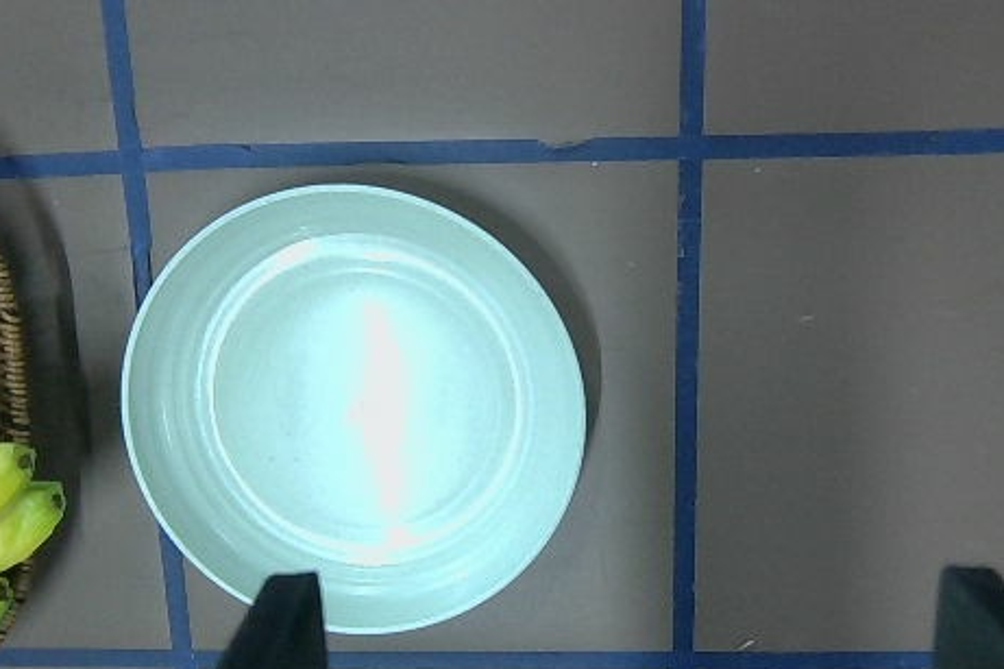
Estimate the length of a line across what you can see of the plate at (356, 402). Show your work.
Actual size ~ 19.7 cm
Edges: (134, 331), (573, 481)
Size in pixels = sqrt((573 - 134)**2 + (481 - 331)**2) = 464 px
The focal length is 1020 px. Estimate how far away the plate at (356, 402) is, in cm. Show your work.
Distance = focal length * actual size / size in pixels = 1020 * 19.7 / 464 = 43.3 cm
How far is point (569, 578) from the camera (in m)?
0.475
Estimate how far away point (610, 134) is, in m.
0.428
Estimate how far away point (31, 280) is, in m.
0.453
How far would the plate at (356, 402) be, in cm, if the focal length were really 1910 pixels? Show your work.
Distance = focal length * actual size / size in pixels = 1910 * 19.7 / 464 = 81.1 cm
